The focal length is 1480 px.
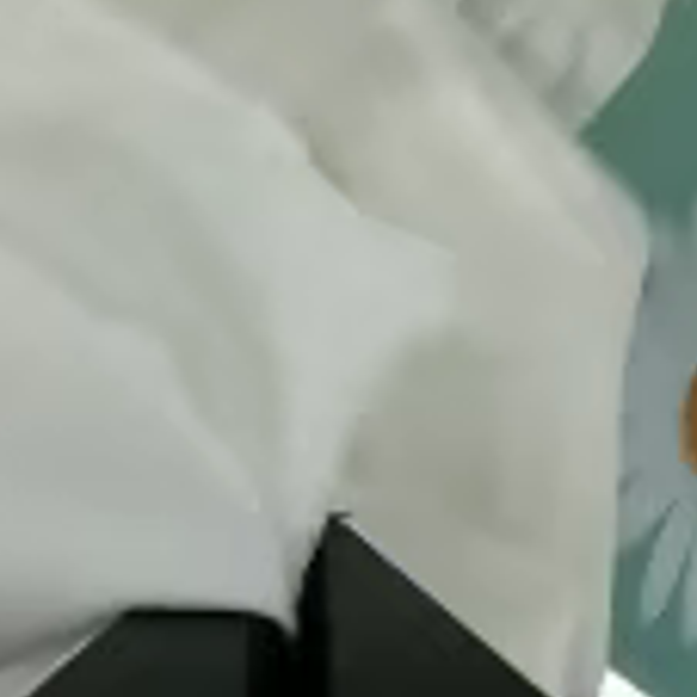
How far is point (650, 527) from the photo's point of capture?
0.406 metres

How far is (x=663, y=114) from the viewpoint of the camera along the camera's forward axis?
0.392 metres

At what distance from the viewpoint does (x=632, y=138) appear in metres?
0.386

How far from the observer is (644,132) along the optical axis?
0.388 m

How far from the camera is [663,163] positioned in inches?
15.50

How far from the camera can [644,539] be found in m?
0.405

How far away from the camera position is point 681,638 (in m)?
0.418
